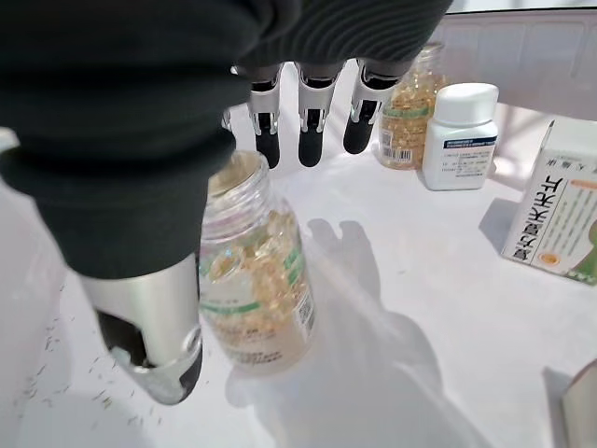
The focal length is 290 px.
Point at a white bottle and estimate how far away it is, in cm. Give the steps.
Pixel: (457, 130)
Endpoints: (455, 189), (468, 83)
Size in the image = √((468 - 455)² + (189 - 83)²) = 107 px
Actual size ≈ 7.4 cm
Depth = focal length · actual size / size in the image = 290 · 7.4 / 107 = 20.1 cm
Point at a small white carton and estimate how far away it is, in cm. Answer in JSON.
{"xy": [553, 204], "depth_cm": 13.4}
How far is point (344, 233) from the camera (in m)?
0.208
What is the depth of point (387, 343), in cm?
14.3
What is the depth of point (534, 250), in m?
0.150
